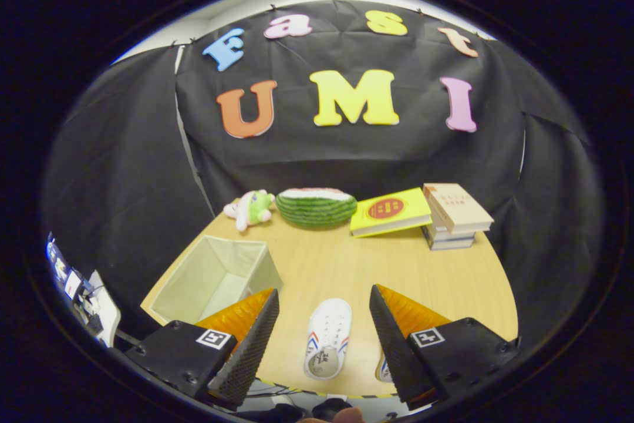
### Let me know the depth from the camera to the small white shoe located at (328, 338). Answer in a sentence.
The small white shoe located at (328, 338) is at a depth of 30 centimetres.

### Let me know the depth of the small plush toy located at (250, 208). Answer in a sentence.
The small plush toy located at (250, 208) is at a depth of 71 centimetres.

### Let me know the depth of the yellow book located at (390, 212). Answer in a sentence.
The yellow book located at (390, 212) is at a depth of 61 centimetres.

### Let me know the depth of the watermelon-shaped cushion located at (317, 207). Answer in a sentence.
The watermelon-shaped cushion located at (317, 207) is at a depth of 64 centimetres.

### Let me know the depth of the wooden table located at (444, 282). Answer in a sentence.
The wooden table located at (444, 282) is at a depth of 42 centimetres.

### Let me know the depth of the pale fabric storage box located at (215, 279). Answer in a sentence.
The pale fabric storage box located at (215, 279) is at a depth of 46 centimetres.

